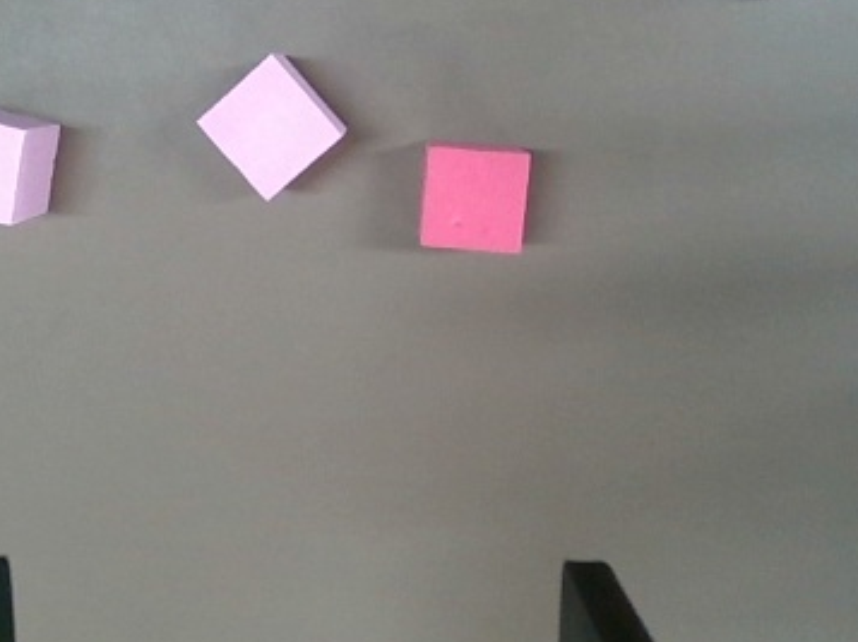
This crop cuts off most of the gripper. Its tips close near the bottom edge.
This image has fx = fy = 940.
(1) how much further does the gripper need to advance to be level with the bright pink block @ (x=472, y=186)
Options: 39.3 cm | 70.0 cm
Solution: 39.3 cm
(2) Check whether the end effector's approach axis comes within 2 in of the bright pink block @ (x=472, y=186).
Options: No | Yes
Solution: No
